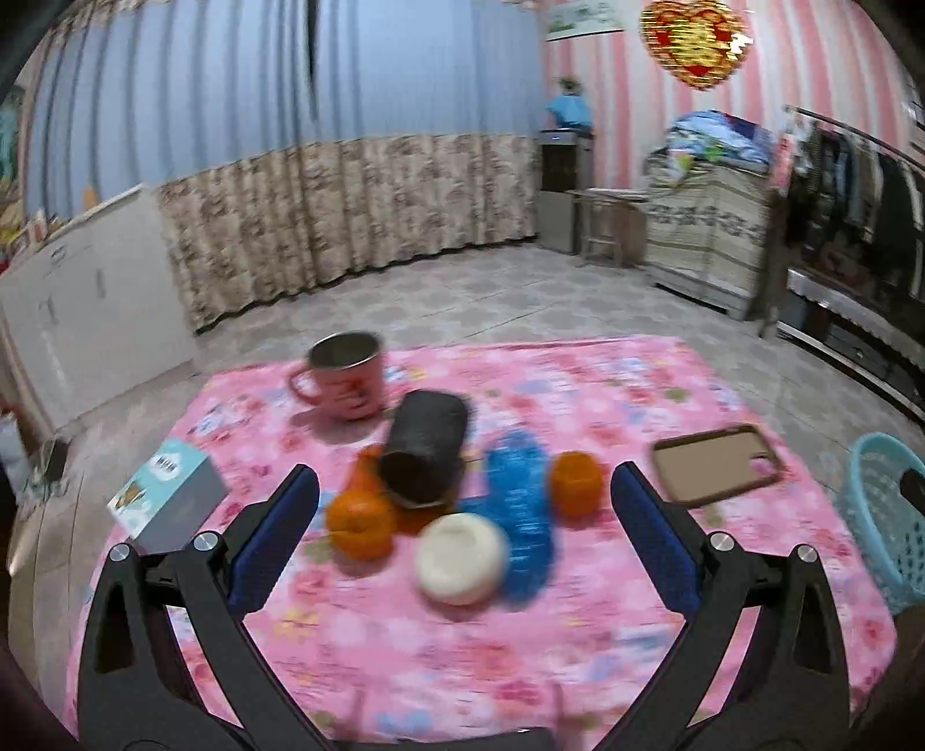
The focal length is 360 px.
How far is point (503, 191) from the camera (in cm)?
261.7
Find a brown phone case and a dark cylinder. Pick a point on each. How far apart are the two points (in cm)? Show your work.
Brown phone case: at (717, 471), depth: about 25.3 cm
Dark cylinder: at (425, 454), depth: about 22.2 cm
Difference in the image plane: about 25.7 cm
Depth difference = 25.3 - 22.2 = 3.1 cm
Distance = sqrt(difference in the image plane^2 + depth difference^2) = sqrt(25.7^2 + 3.1^2) = 25.9 cm
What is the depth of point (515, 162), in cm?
253.9
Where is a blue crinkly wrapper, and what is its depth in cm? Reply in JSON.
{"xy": [520, 509], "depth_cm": 21.9}
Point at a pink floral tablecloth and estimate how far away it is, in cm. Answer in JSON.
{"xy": [607, 636], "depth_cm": 15.5}
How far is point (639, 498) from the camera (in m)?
0.084
